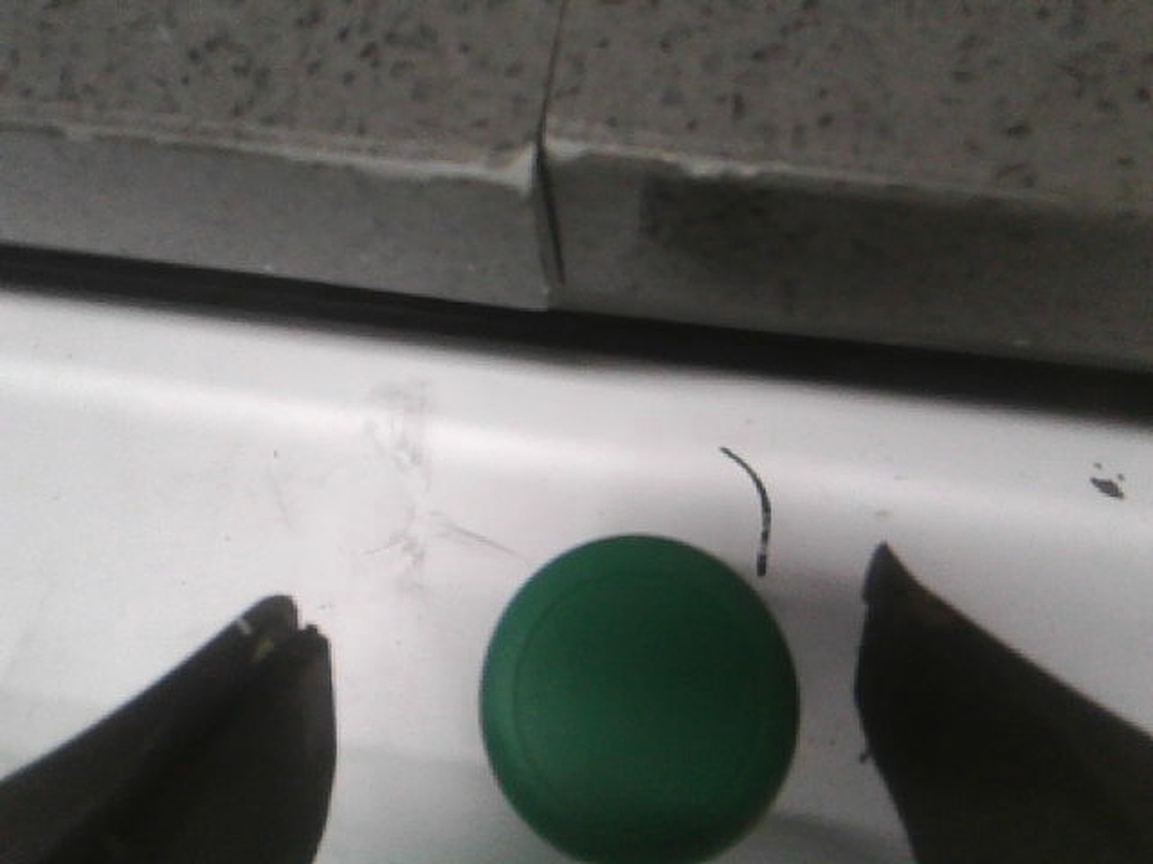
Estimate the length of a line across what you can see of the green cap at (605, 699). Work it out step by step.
Physical size ≈ 3.8 cm
Edges: (480, 699), (798, 699)
Apparent size = 798 - 480 = 318 px
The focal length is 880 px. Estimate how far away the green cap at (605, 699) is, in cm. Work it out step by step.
Distance = focal length · physical size / apparent size = 880 · 3.8 / 318 = 10.5 cm
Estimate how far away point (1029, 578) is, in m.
0.178
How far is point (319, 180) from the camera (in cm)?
11.3
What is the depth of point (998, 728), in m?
0.085
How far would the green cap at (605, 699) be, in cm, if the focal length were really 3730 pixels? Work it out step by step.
Distance = focal length · physical size / apparent size = 3730 · 3.8 / 318 = 44.6 cm
